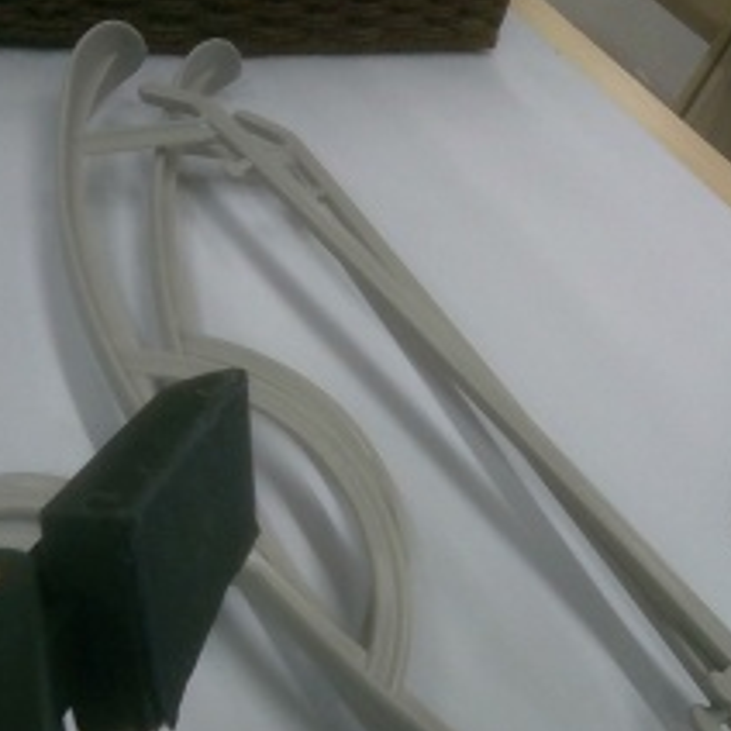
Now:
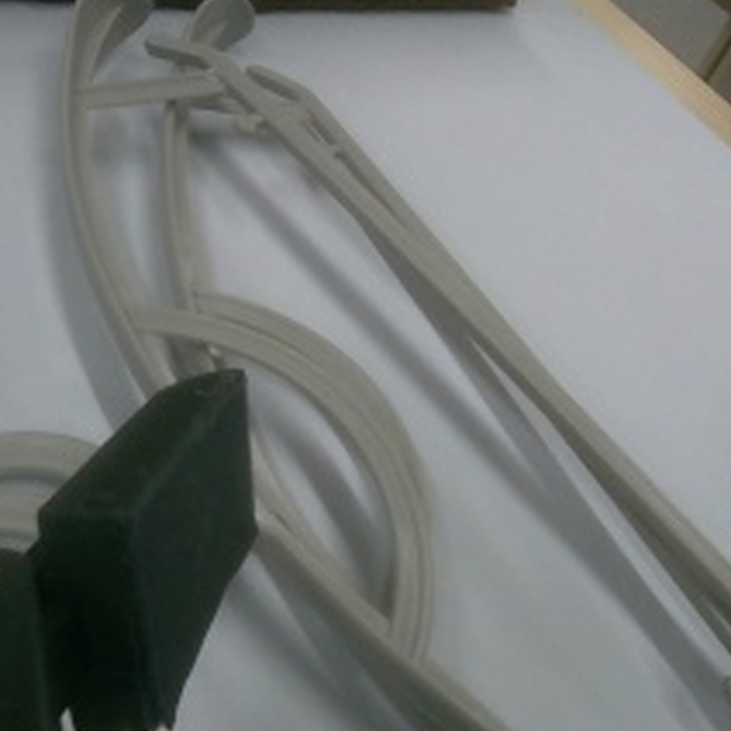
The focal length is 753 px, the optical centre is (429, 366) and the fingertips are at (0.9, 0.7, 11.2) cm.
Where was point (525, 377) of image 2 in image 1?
[499, 412]
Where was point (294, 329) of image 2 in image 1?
[279, 370]
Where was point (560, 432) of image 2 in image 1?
[533, 467]
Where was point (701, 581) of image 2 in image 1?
[668, 612]
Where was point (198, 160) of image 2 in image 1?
[189, 204]
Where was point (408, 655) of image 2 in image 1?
[385, 687]
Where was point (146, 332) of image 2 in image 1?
[137, 374]
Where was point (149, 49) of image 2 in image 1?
[143, 98]
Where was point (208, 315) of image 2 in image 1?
[195, 357]
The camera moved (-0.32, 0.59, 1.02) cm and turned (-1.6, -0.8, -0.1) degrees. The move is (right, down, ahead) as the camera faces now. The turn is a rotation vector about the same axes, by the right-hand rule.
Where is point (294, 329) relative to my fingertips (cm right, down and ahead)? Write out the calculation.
Match in image 1: (279, 370)
Lens distortion: small
Corrected for the turn = (279, 370) rotated by (1.6, 0.8, 0.1) degrees = (290, 349)
Shift in y = 349 − 329 = 20 px
Pixels from centre = 349 − 366 = -17 px
Depth = (focal length × move down − pixels from centre × move ahead) ÷ shift = (753 × 0.59 − (-17) × 1.02) ÷ 20 = (444.27 − (-17.34)) ÷ 20 = 461.61 ÷ 20 = 23.1 cm
Right of the camera = (x − centre x) × depth ÷ focal length = (294 − 429) × 23.1 ÷ 753 = -4.1 cm
Down from the camera = (y − centre y) × depth ÷ focal length = (329 − 366) × 23.1 ÷ 753 = -1.1 cm
From the fingertips = (right, down, depth) − fingertips = (-4.1, -1.1, 23.1) − (0.9, 0.7, 11.2) = (-5.0, -1.8, 11.9) cm
Between the fingers? no
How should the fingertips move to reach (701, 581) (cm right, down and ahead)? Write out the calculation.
Match in image 1: (668, 612)
Lens distortion: small
Corrected for the turn = (668, 612) rotated by (1.6, 0.8, 0.1) degrees = (677, 590)
Shift in x = 677 − 701 = -24 px
Pixels from centre = 677 − 429 = 248 px
Depth = (focal length × move right − pixels from centre × move ahead) ÷ shift = (753 × (-0.32) − 248 × 1.02) ÷ (-24) = (-240.96 − 252.96) ÷ (-24) = -493.92 ÷ (-24) = 20.6 cm
Right of the camera = (x − centre x) × depth ÷ focal length = (701 − 429) × 20.6 ÷ 753 = 7.4 cm
Down from the camera = (y − centre y) × depth ÷ focal length = (581 − 366) × 20.6 ÷ 753 = 5.9 cm
From the fingertips = (right, down, depth) − fingertips = (7.4, 5.9, 20.6) − (0.9, 0.7, 11.2) = (6.5, 5.2, 9.4) cm
Between the fingers? no
